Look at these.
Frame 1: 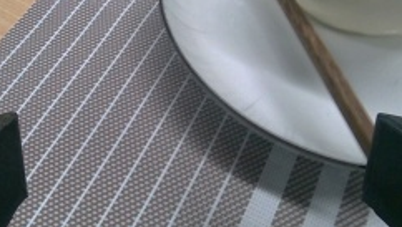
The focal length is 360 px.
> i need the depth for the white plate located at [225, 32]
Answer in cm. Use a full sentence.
The scene depth at the white plate located at [225, 32] is 18.7 cm.
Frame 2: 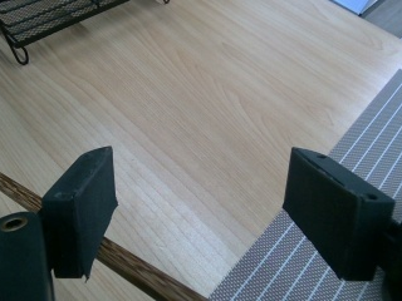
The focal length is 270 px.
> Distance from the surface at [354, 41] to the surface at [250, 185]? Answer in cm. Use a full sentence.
From the surface at [250, 185] to the surface at [354, 41] it is 27.5 cm.
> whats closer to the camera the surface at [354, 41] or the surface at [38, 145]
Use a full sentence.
Between the surface at [354, 41] and the surface at [38, 145], the one more in the foreground is the surface at [38, 145].
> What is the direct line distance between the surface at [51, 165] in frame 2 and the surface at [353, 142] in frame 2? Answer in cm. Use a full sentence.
Taking depth into account, the surface at [51, 165] in frame 2 and the surface at [353, 142] in frame 2 are 28.2 cm apart.
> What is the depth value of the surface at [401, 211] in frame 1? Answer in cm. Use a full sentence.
The surface at [401, 211] in frame 1 appears at a camera distance of 8.7 cm.
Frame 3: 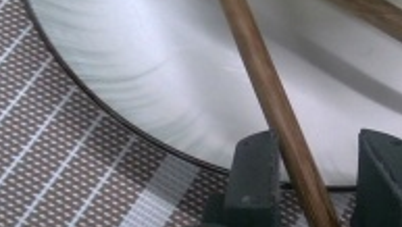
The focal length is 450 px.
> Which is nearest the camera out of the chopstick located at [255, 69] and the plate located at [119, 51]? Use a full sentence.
Of the chopstick located at [255, 69] and the plate located at [119, 51], the one in front from the camera's view is the chopstick.
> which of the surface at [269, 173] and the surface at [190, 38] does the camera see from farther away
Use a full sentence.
Of the surface at [269, 173] and the surface at [190, 38], the one sitting further away is the surface at [190, 38].
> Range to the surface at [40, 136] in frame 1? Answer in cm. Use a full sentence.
From the lens, the surface at [40, 136] in frame 1 is about 16.1 cm away.
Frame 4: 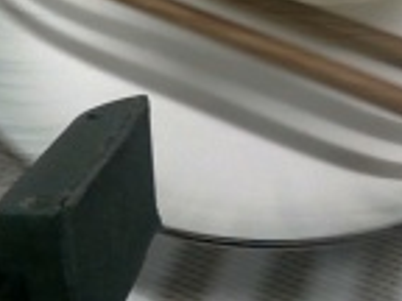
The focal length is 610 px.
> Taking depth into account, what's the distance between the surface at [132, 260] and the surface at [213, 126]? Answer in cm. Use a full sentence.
The actual distance between the surface at [132, 260] and the surface at [213, 126] is close to 8.0 cm.
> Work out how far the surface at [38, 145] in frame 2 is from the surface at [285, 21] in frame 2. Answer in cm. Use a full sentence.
The actual distance between the surface at [38, 145] in frame 2 and the surface at [285, 21] in frame 2 is close to 34.4 cm.
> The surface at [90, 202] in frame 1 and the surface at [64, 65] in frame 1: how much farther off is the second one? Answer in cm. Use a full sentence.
Along the viewing axis, the surface at [64, 65] in frame 1 lies beyond the surface at [90, 202] in frame 1 by 3.1 cm.
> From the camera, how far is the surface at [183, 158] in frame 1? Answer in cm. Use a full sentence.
Measured from the camera, the surface at [183, 158] in frame 1 is 16.2 cm away.
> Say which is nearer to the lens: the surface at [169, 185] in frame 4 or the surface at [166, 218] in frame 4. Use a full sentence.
Of the surface at [169, 185] in frame 4 and the surface at [166, 218] in frame 4, the one in front from the camera's view is the surface at [166, 218] in frame 4.
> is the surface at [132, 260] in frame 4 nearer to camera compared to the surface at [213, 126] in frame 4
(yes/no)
yes
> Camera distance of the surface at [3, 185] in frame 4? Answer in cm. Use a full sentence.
From the look of it, the surface at [3, 185] in frame 4 is 17.1 cm from the camera.
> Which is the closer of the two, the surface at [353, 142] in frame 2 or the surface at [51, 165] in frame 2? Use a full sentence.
Measured from the camera, the closer of the surface at [353, 142] in frame 2 and the surface at [51, 165] in frame 2 is the surface at [51, 165] in frame 2.
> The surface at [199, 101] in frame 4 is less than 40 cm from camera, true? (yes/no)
yes
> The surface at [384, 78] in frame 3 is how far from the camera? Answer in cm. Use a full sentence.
From where the picture was taken, the surface at [384, 78] in frame 3 is about 14.2 cm away.
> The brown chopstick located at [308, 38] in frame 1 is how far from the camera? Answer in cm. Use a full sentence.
The camera is separated from the brown chopstick located at [308, 38] in frame 1 by 18.5 cm.
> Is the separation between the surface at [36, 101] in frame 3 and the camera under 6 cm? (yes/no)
no
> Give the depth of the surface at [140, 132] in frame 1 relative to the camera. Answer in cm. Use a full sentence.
The distance between the lens and the surface at [140, 132] in frame 1 is 16.6 cm.
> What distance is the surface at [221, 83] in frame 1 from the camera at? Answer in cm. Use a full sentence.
The surface at [221, 83] in frame 1 is at a depth of 16.6 cm.
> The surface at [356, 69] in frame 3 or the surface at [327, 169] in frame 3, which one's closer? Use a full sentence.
Of the surface at [327, 169] in frame 3 and the surface at [356, 69] in frame 3, the shallower in depth is the surface at [327, 169] in frame 3.
